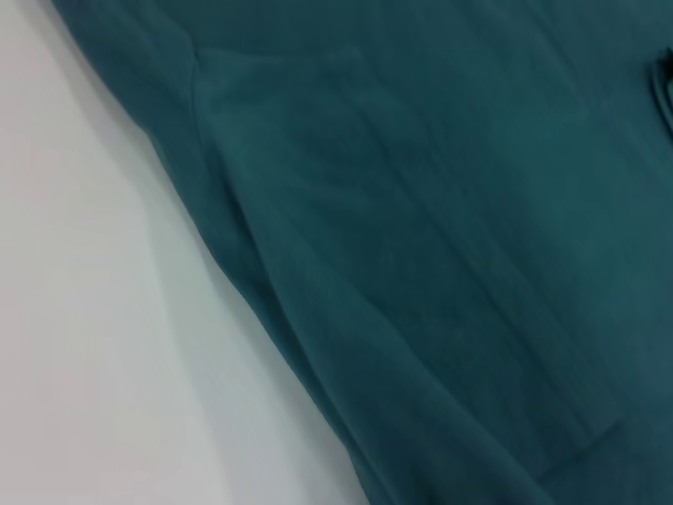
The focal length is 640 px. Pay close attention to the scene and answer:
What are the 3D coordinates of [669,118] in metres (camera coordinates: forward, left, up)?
(0.347, -0.182, 0.074)

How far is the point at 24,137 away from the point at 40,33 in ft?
0.171

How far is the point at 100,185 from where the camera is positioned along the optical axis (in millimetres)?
248

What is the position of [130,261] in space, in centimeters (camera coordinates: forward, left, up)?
(24.4, 7.5, -0.2)

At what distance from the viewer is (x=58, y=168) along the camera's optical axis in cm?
24.5

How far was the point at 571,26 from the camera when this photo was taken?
0.360 meters

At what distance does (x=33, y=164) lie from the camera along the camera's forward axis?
9.58 inches

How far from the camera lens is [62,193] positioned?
24.3cm

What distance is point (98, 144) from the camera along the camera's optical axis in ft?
0.831

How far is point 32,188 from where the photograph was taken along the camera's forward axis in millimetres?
241

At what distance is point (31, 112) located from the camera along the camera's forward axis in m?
0.250

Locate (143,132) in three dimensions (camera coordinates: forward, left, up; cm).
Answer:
(26.4, 7.6, 5.1)

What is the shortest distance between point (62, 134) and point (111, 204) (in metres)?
0.034

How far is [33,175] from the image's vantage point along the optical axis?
242mm
